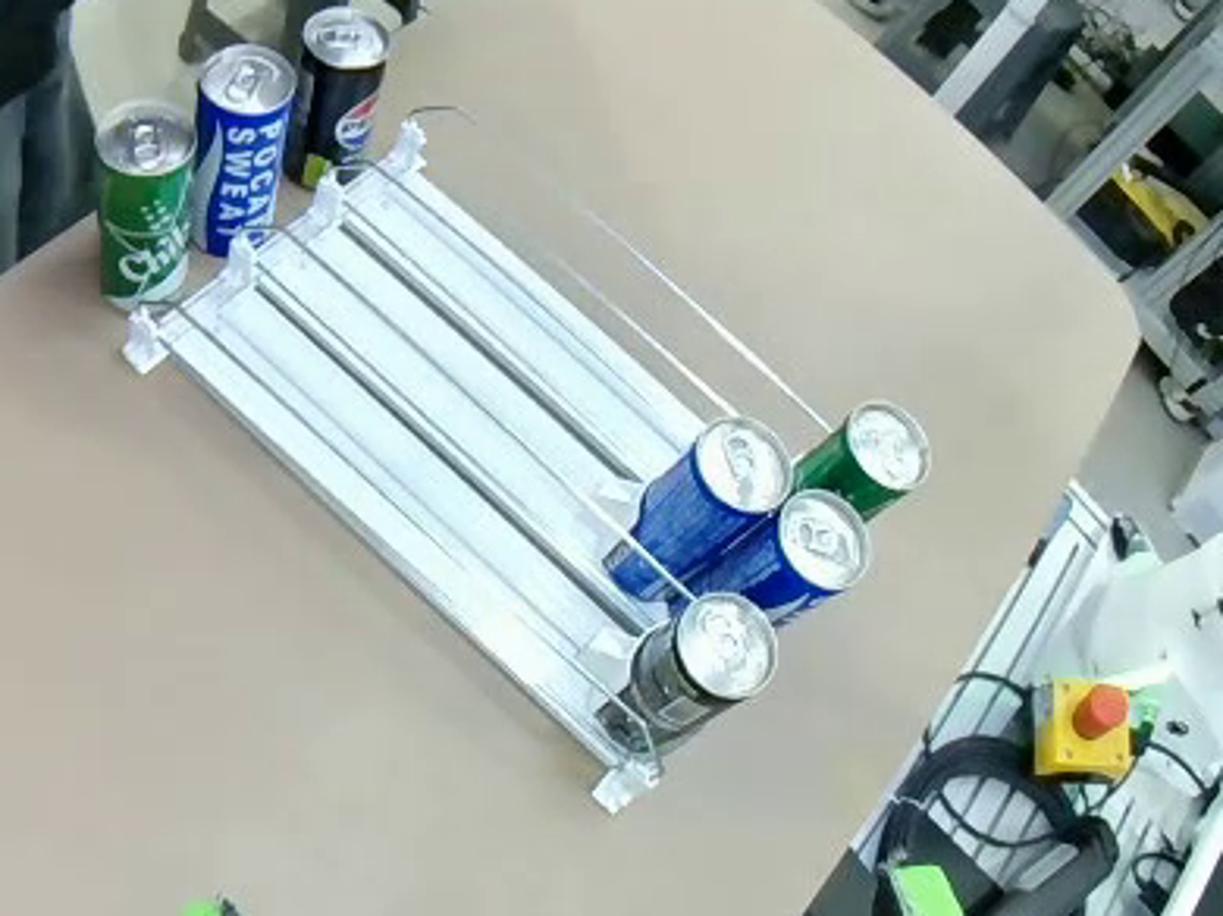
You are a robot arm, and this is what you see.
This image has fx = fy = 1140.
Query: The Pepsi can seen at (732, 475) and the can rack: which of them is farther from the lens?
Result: The can rack is the farther one.
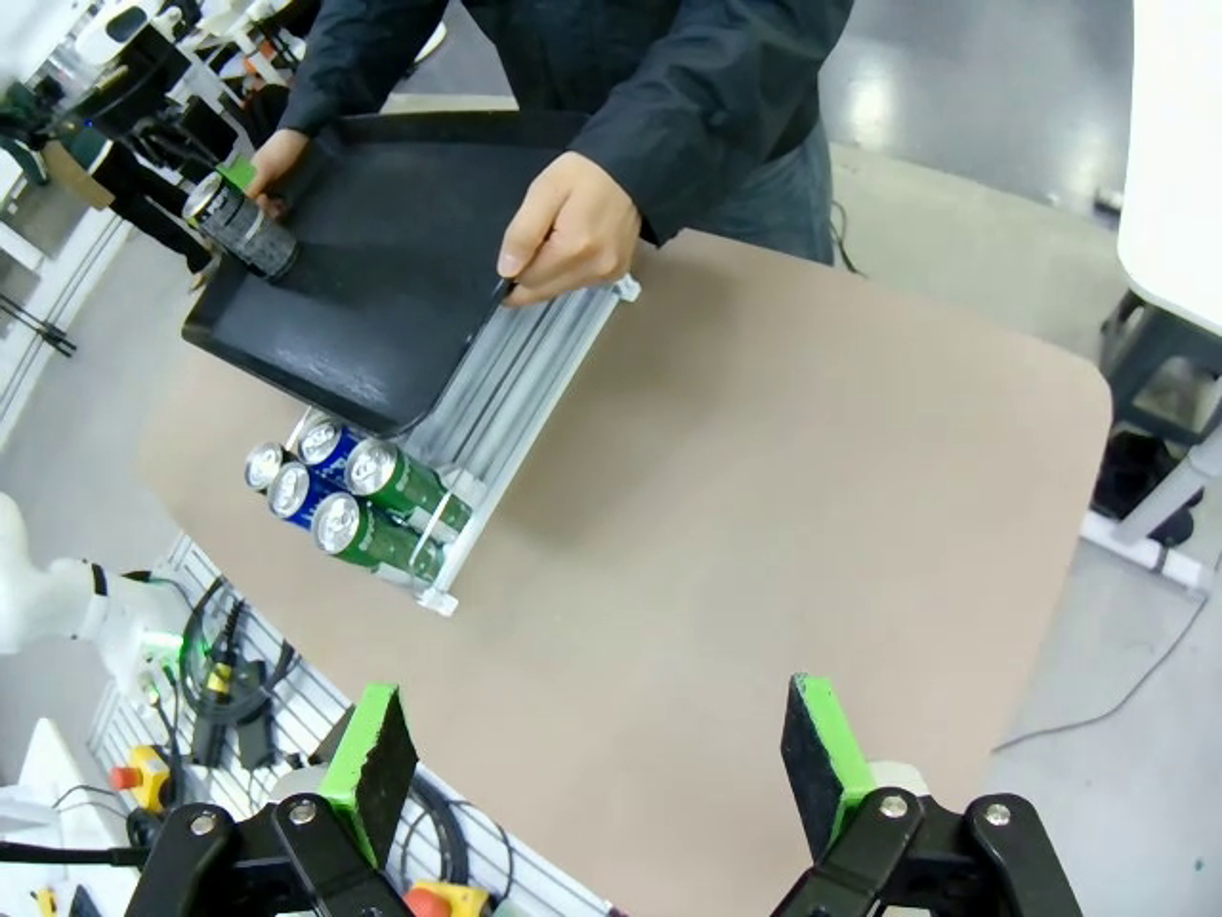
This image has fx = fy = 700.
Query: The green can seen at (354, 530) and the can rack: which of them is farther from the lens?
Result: The can rack is the farther one.
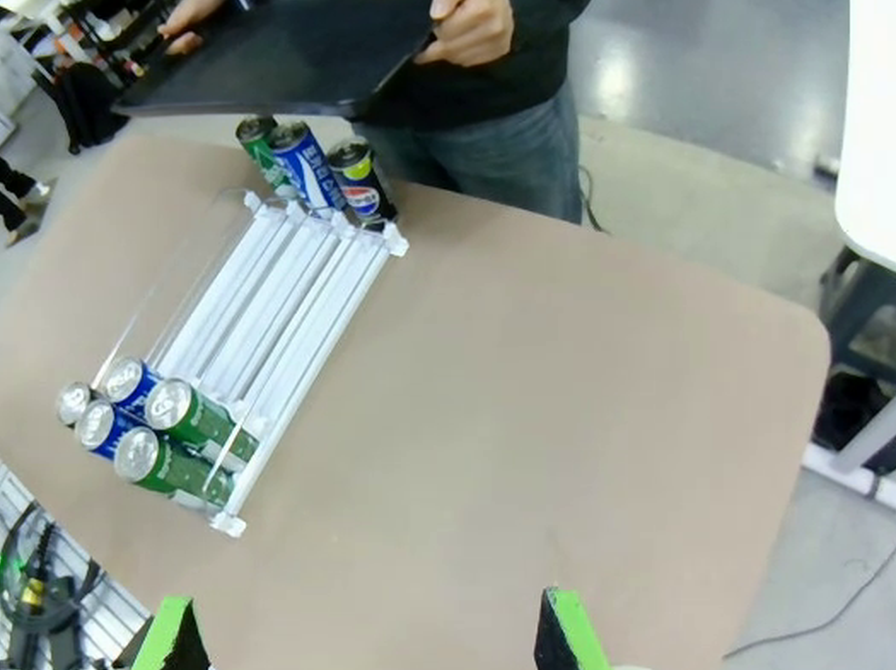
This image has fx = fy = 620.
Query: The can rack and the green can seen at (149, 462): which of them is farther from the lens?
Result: The can rack is the farther one.
